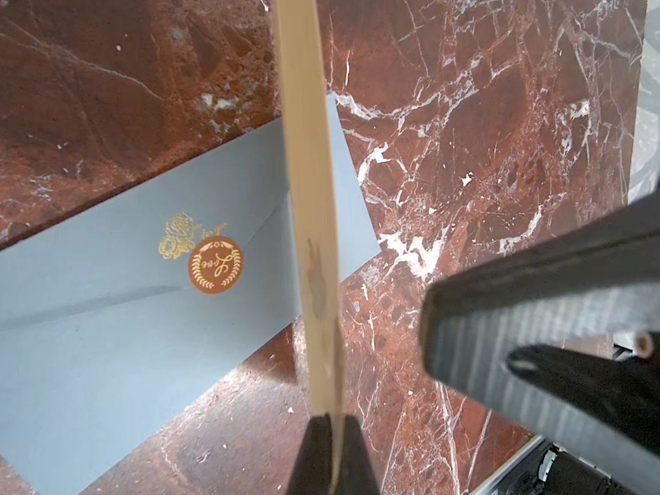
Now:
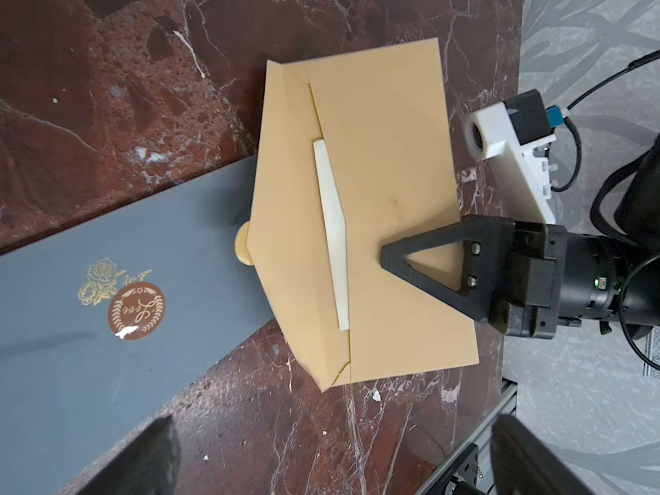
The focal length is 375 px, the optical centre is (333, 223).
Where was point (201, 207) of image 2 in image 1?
[273, 155]
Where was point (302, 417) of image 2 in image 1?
[386, 376]
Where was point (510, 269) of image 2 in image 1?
hidden
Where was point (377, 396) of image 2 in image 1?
hidden
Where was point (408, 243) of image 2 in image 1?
moved
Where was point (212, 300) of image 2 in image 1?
[289, 255]
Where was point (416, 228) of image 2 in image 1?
moved
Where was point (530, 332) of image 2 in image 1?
moved
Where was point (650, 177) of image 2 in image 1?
moved
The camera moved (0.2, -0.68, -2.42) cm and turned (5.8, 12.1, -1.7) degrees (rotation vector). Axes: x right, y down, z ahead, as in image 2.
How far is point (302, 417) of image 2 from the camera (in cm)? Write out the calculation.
Same point in image 1: (386, 376)
Lens distortion: small, but non-square pixels can throw off triangulation
Depth ≈ 31.0 cm
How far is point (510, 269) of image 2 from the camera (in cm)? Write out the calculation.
Same point in image 1: hidden, so can't triangulate
Depth ≈ 24.0 cm
